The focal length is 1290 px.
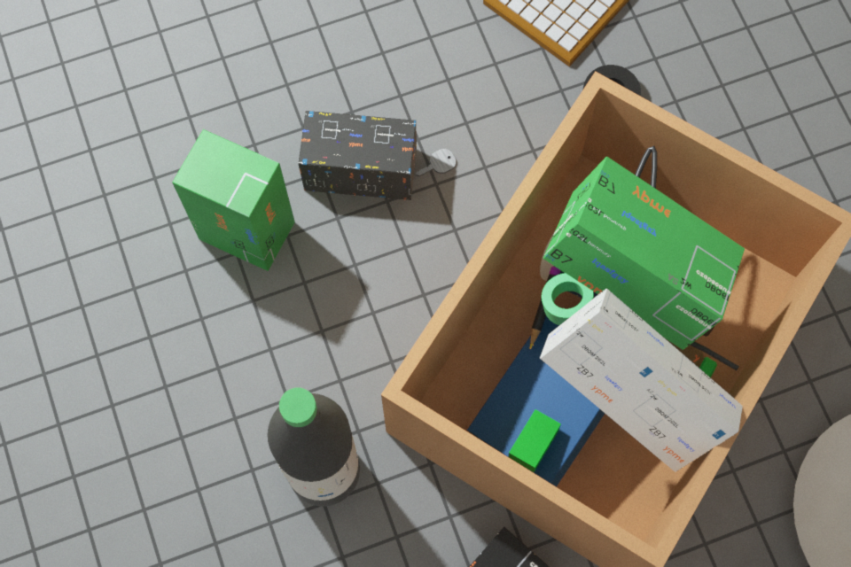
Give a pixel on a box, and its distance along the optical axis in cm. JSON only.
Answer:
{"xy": [646, 253], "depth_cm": 119.7}

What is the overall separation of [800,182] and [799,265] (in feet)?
0.390

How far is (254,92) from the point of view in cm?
149.8

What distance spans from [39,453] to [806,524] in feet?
2.631

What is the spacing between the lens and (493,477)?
1.241m

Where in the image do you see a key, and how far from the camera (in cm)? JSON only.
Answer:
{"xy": [440, 162], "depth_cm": 146.6}

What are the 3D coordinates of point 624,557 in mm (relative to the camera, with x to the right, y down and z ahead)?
(186, 257, 1210)

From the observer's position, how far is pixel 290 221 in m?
1.427

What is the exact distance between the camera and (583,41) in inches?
59.20

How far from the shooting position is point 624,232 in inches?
47.19

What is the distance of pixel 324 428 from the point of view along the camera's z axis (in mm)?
1137

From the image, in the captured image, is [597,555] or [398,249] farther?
[398,249]

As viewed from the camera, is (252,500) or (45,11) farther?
(45,11)

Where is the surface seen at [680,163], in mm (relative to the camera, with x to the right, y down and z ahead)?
(266, -126, 1352)

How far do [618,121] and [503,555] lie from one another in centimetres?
46.2

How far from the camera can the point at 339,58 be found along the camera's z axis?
1.512 m

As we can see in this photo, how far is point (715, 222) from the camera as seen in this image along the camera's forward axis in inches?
55.99

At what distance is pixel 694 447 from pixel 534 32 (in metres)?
0.553

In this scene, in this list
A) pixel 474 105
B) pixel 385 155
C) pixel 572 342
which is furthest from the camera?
pixel 474 105
